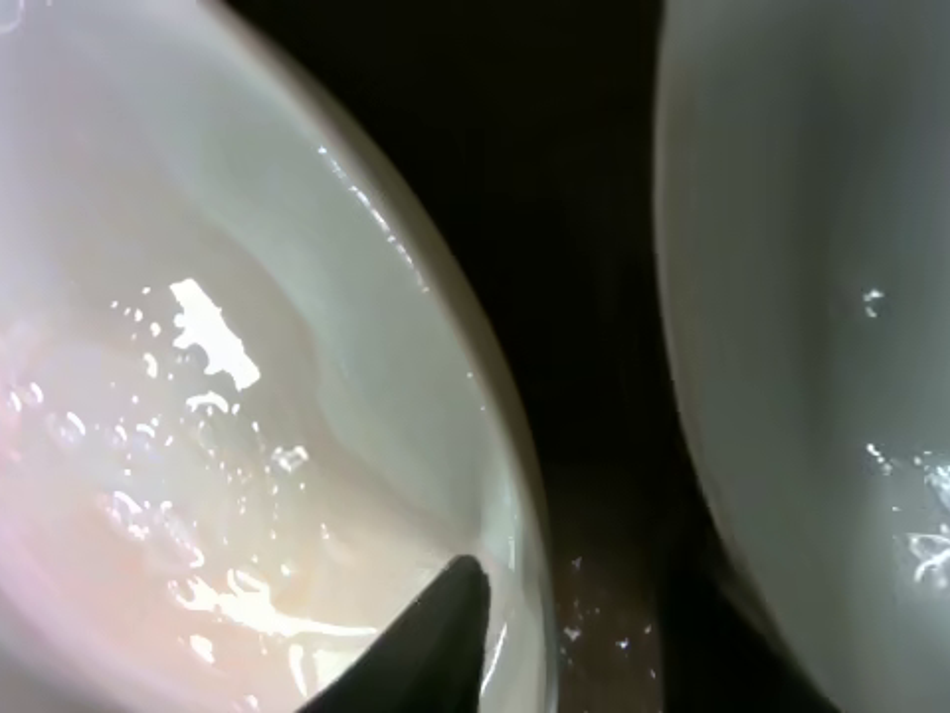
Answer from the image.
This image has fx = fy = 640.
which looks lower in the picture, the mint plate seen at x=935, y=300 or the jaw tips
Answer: The jaw tips.
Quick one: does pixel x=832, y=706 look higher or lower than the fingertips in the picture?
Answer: Lower.
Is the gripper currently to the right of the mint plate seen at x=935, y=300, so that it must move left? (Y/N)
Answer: N.
